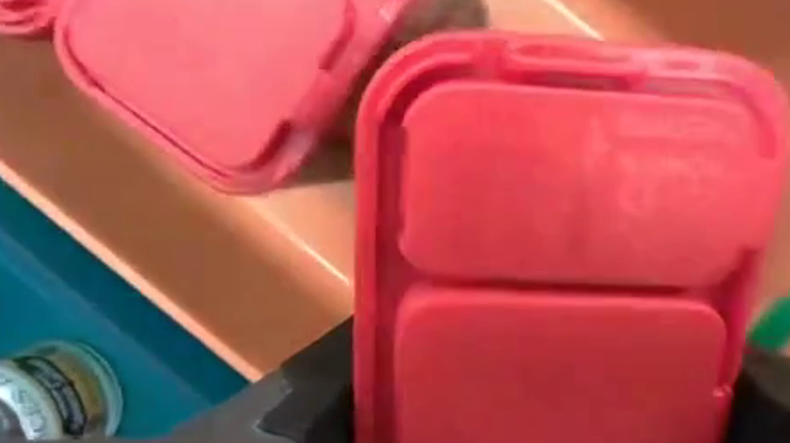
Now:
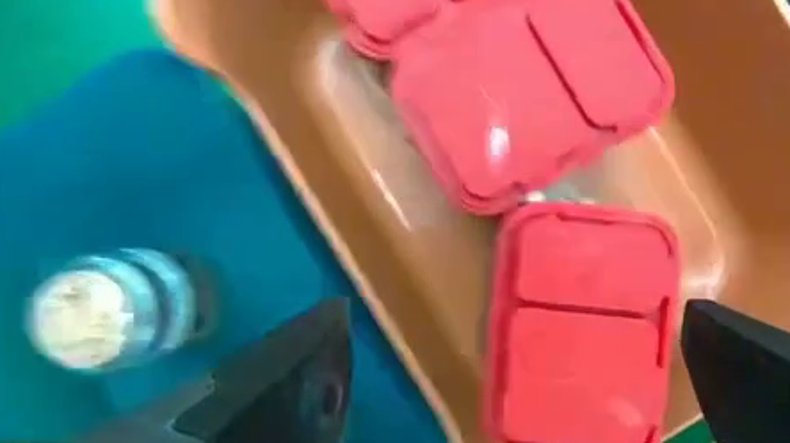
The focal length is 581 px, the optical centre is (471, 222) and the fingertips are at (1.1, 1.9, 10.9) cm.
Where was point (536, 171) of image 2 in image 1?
[303, 90]
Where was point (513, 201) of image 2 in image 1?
[296, 153]
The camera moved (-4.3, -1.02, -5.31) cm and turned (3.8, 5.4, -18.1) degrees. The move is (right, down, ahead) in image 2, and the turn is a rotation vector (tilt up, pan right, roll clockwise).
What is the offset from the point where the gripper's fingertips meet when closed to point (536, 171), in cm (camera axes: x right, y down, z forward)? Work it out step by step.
Match in image 1: (303, 90)
Lens distortion: small
Without the rotation = (303, 90) rotated by (-3.8, -5.4, 18.1) degrees = (291, 72)
Disparity in x = 291 - 536 = -245 px
Pixels from centre = 291 - 471 = -180 px
Depth = (focal length * move right - pixels from centre * move ahead) / disparity = (581 * (-4.3) - (-180) * (-5.31)) / (-245) = (-2498.3 - 955.8) / (-245) = -3454.1 / (-245) = 14.1 cm
Right of the camera = (x - centre x) * depth / focal length = (536 - 471) * 14.1 / 581 = 1.6 cm
Down from the camera = (y - centre y) * depth / focal length = (171 - 222) * 14.1 / 581 = -1.2 cm
From the fingertips = (right, down, depth) - fingertips = (1.6, -1.2, 14.1) - (1.1, 1.9, 10.9) = (0.5, -3.1, 3.2) cm
Would closing now pinch that exact spot? no
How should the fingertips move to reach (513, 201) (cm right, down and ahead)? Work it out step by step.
Match in image 1: (296, 153)
Lens distortion: small
Without the rotation = (296, 153) rotated by (-3.8, -5.4, 18.1) degrees = (262, 129)
Disparity in x = 262 - 513 = -251 px
Pixels from centre = 262 - 471 = -209 px
Depth = (focal length * move right - pixels from centre * move ahead) / disparity = (581 * (-4.3) - (-209) * (-5.31)) / (-251) = (-2498.3 - 1109.79) / (-251) = -3608.09 / (-251) = 14.4 cm
Right of the camera = (x - centre x) * depth / focal length = (513 - 471) * 14.4 / 581 = 1.0 cm
Down from the camera = (y - centre y) * depth / focal length = (201 - 222) * 14.4 / 581 = -0.5 cm
From the fingertips = (right, down, depth) - fingertips = (1.0, -0.5, 14.4) - (1.1, 1.9, 10.9) = (-0.1, -2.4, 3.5) cm
Would closing now pinch that exact spot? no
